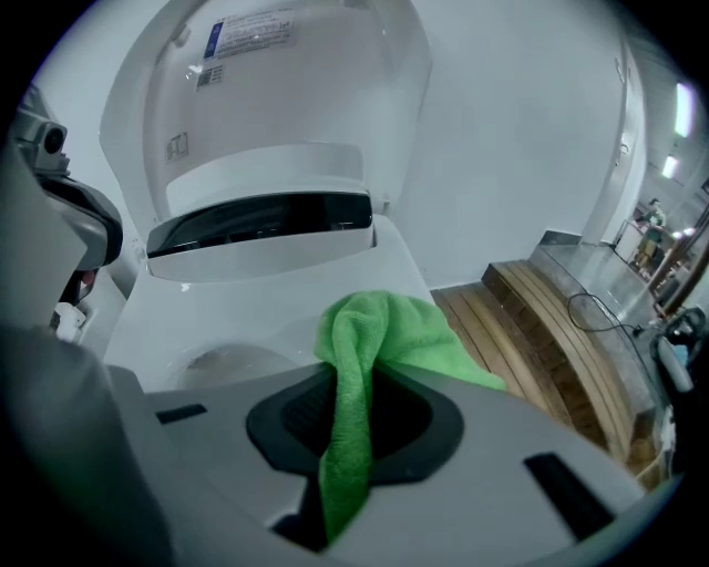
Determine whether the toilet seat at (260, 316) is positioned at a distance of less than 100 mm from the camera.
no
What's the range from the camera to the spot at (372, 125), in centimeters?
It's roughly 16.2 cm from the lens.
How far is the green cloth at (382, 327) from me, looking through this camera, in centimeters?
10.0 cm from the camera.
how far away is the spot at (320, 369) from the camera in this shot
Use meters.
Close to 0.087 m.
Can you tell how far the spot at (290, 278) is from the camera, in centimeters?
It's roughly 15.0 cm from the lens.
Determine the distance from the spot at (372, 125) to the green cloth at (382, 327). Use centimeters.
Straight line: 23.0 cm.
